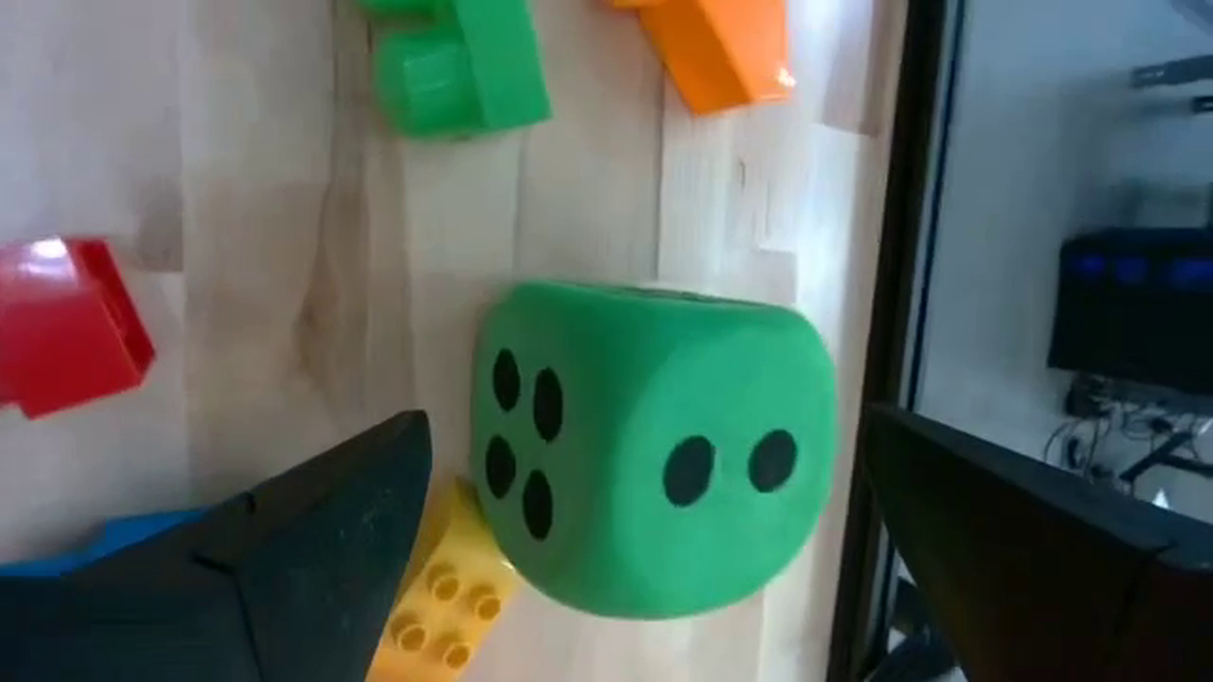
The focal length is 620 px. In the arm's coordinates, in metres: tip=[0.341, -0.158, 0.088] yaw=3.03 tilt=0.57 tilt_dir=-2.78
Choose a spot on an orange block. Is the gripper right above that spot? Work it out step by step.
Orange block: at (717, 36)
Spot straight below the gripper: (567, 402)
Offset right in the picture ≈ 0.067 m
Offset up in the picture ≈ 0.101 m
Picture right, in the arm's axes = (cos(yaw), sin(yaw)) = (cos(3.03), sin(3.03)) = (-0.994, 0.111)
Picture up, in the arm's axes = (-sin(yaw), cos(yaw)) = (-0.111, -0.994)
Move = offset right × picture right + offset up × picture up = 0.067 × (-0.994, 0.111) + 0.101 × (-0.111, -0.994) = (-0.078, -0.093) m
Target = tip + move = (0.341, -0.158) + (-0.078, -0.093) = (0.263, -0.251) m
Distance to move = √((-0.078)² + (-0.093)²) = 0.121 m
Lined up (within 0.02 m)? 0.121 ≥ 0.02, so no
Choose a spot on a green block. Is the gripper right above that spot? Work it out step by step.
Green block: at (654, 419)
Spot straight below the gripper: (567, 402)
Offset right in the picture ≈ 0.013 m
Offset up in the picture ≈ -0.003 m
Picture right, in the arm's axes = (cos(yaw), sin(yaw)) = (cos(3.03), sin(3.03)) = (-0.994, 0.111)
Picture up, in the arm's axes = (-sin(yaw), cos(yaw)) = (-0.111, -0.994)
Move = offset right × picture right + offset up × picture up = 0.013 × (-0.994, 0.111) + (-0.003) × (-0.111, -0.994) = (-0.013, 0.004) m
Target = tip + move = (0.341, -0.158) + (-0.013, 0.004) = (0.328, -0.154) m
Distance to move = √((-0.013)² + 0.004²) = 0.014 m
Lined up (within 0.02 m)? 0.014 < 0.02, so yes
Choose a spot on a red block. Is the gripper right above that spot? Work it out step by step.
Red block: at (78, 353)
Spot straight below the gripper: (567, 402)
Offset right in the picture ≈ -0.092 m
Offset up in the picture ≈ 0.014 m
Picture right, in the arm's axes = (cos(yaw), sin(yaw)) = (cos(3.03), sin(3.03)) = (-0.994, 0.111)
Picture up, in the arm's axes = (-sin(yaw), cos(yaw)) = (-0.111, -0.994)
Move = offset right × picture right + offset up × picture up = -0.092 × (-0.994, 0.111) + 0.014 × (-0.111, -0.994) = (0.090, -0.024) m
Target = tip + move = (0.341, -0.158) + (0.090, -0.024) = (0.431, -0.182) m
Distance to move = √(0.090² + (-0.024)²) = 0.093 m
Lined up (within 0.02 m)? 0.093 ≥ 0.02, so no
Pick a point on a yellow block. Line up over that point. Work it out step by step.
Yellow block: at (461, 578)
Spot straight below the gripper: (567, 402)
Offset right in the picture ≈ -0.012 m
Offset up in the picture ≈ -0.061 m
Picture right, in the arm's axes = (cos(yaw), sin(yaw)) = (cos(3.03), sin(3.03)) = (-0.994, 0.111)
Picture up, in the arm's axes = (-sin(yaw), cos(yaw)) = (-0.111, -0.994)
Move = offset right × picture right + offset up × picture up = -0.012 × (-0.994, 0.111) + (-0.061) × (-0.111, -0.994) = (0.019, 0.059) m
Target = tip + move = (0.341, -0.158) + (0.019, 0.059) = (0.360, -0.099) m
Distance to move = √(0.019² + 0.059²) = 0.062 m
Lined up before moving (within 0.02 m)? 0.062 ≥ 0.02, so no
